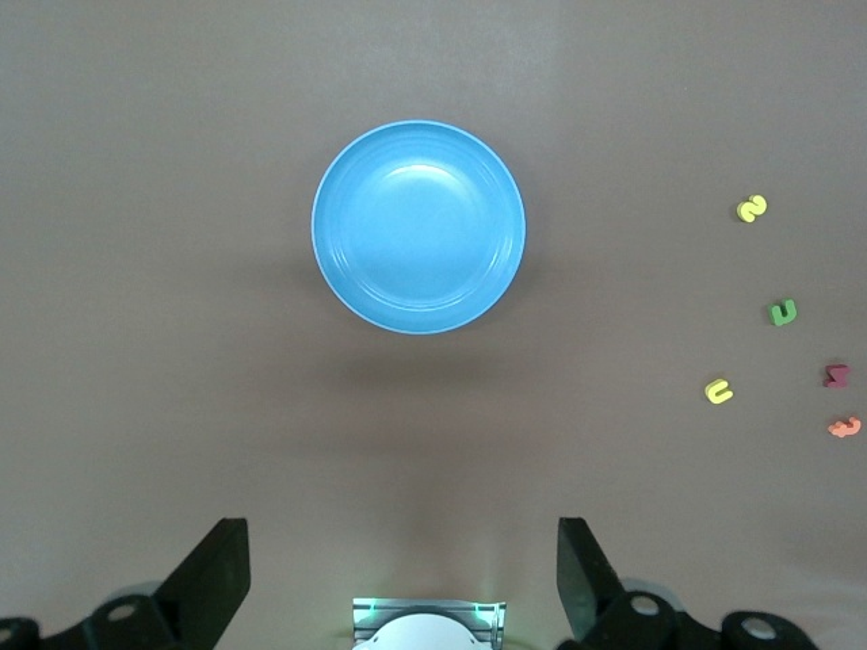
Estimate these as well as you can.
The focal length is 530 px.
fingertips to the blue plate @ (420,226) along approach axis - 350mm
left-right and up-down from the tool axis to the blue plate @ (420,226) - 7mm to the left, 131mm up
